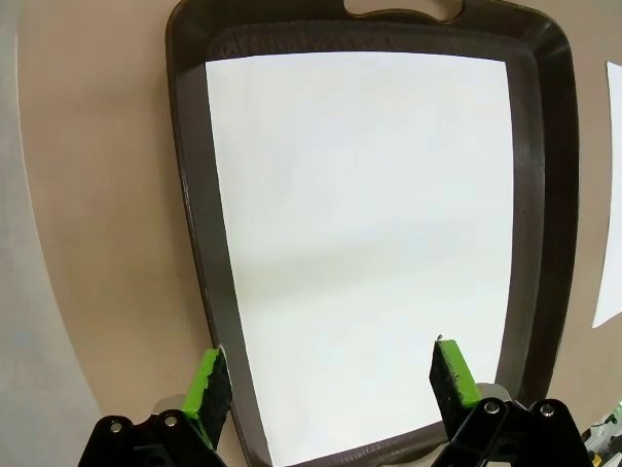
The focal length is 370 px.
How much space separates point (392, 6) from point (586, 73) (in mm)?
218

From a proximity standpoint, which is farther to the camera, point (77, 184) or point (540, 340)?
point (540, 340)

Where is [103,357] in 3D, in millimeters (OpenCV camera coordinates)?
(-142, 85, 217)

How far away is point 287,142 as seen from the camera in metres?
0.21

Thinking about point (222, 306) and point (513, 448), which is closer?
point (513, 448)

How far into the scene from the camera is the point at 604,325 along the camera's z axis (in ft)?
1.15

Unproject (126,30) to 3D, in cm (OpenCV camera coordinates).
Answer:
(-10.7, -11.8, 17.5)

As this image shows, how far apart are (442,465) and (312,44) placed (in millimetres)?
211

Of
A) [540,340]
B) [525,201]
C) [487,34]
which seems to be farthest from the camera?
[540,340]

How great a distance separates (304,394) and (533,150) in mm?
256

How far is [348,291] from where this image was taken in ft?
0.79

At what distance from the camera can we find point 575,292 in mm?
314

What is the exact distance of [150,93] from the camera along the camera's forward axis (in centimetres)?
18.9

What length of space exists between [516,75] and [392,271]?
178 millimetres

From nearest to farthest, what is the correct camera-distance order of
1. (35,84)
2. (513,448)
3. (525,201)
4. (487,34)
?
1. (513,448)
2. (35,84)
3. (487,34)
4. (525,201)

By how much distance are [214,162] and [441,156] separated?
146 millimetres

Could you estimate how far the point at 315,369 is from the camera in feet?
0.81

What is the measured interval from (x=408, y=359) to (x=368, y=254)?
0.314 feet

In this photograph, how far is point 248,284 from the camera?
222 mm

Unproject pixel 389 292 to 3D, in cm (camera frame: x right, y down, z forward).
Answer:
(5.3, 4.0, 24.8)

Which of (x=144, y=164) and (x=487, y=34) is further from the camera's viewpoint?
(x=487, y=34)

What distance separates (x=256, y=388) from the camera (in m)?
0.24

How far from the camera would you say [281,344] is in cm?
23.7
